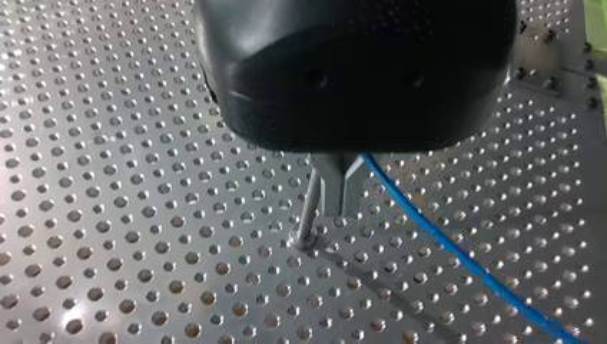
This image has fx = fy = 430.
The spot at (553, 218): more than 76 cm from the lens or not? No
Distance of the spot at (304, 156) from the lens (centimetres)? 32.8 cm
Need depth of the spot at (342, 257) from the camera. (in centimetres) 28.5 cm
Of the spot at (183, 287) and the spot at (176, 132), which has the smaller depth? The spot at (183, 287)
